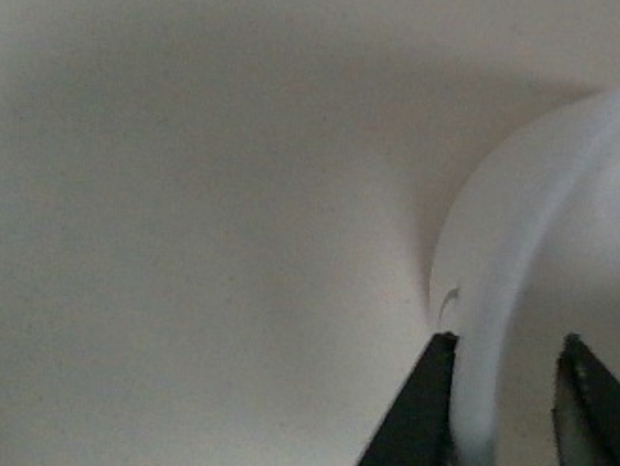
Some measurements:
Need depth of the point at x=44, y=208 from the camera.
16.6 centimeters
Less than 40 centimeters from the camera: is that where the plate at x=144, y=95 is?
Yes
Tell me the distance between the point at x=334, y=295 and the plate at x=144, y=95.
5.8 centimeters
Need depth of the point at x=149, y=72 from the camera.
16.3 centimeters
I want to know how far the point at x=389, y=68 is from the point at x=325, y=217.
3.5 centimeters
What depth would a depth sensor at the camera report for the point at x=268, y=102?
16.2 centimeters
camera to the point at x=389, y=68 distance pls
16.0 centimeters
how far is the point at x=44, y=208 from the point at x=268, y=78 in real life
5.4 centimeters
